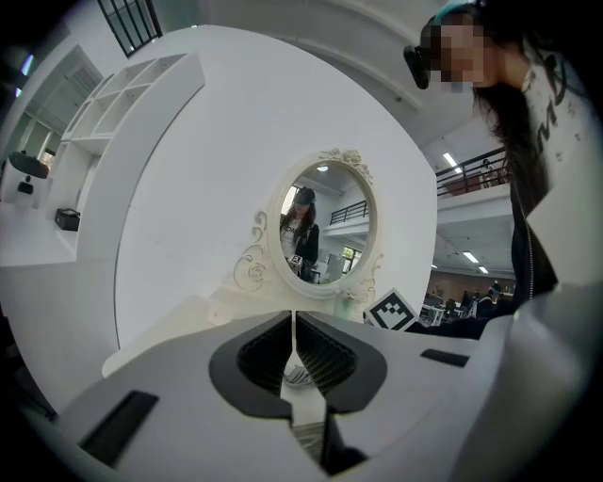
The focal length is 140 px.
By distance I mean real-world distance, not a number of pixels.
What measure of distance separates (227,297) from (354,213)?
24.73 inches

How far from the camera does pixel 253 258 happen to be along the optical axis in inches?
19.84

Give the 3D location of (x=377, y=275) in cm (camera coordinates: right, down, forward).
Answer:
(36.9, 16.9, 61.3)

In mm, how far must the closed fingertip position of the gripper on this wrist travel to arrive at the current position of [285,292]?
445

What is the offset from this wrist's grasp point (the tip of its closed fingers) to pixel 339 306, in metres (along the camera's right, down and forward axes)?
(0.147, 0.205, 0.397)

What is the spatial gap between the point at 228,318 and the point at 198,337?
40.0 cm

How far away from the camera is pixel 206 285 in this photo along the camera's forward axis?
1.575 feet

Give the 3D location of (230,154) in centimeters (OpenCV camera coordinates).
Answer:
(-28.9, -35.7, 51.0)

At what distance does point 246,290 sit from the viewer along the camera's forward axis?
1.608 ft

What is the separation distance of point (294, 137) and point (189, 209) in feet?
1.764

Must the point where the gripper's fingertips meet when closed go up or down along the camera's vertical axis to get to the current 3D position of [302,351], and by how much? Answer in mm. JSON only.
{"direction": "down", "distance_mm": 31}

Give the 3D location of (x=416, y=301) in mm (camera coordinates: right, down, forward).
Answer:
(752, 398, 713)

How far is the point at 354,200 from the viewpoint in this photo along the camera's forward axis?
2.071 ft

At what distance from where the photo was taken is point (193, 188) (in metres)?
0.479

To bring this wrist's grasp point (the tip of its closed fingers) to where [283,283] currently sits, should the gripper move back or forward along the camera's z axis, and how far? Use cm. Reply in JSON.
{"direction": "forward", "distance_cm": 41.5}

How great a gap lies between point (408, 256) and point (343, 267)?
424 millimetres

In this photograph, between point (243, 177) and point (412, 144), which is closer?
point (243, 177)

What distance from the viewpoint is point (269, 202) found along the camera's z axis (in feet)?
1.729

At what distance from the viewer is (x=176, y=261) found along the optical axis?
462mm

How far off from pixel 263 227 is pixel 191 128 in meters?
0.619

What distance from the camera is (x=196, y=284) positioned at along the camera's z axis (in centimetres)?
47.2

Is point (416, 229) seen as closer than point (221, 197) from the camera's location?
No

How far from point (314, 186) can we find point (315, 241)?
234 mm

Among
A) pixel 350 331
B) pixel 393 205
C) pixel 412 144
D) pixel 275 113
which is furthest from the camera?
pixel 412 144

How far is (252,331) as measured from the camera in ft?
0.230

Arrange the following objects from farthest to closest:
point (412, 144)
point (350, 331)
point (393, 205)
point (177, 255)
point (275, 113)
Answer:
point (412, 144) > point (393, 205) > point (275, 113) > point (177, 255) > point (350, 331)

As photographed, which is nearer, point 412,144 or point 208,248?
point 208,248
